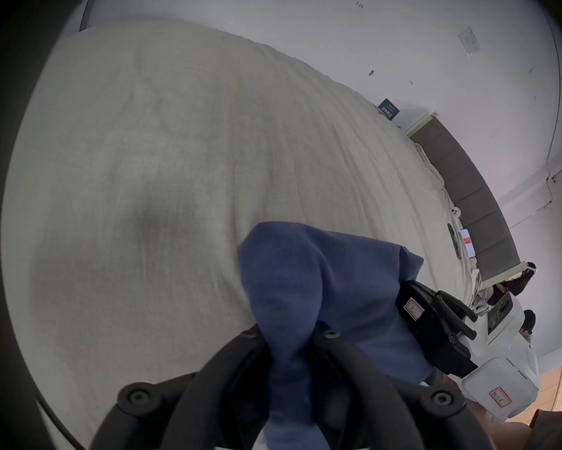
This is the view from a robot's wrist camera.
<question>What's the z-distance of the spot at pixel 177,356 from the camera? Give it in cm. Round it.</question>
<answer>8 centimetres.</answer>
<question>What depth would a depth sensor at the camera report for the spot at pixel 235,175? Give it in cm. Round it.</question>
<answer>16 centimetres.</answer>
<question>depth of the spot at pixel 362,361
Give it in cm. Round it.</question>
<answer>6 centimetres.</answer>
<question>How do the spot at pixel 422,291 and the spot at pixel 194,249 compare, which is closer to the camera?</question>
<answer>The spot at pixel 194,249.</answer>
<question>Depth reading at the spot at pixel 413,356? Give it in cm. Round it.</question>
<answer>12 centimetres.</answer>
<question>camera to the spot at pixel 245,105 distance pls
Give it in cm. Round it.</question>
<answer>22 centimetres.</answer>
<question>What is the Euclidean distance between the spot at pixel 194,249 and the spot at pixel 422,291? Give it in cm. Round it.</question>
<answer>21 centimetres.</answer>
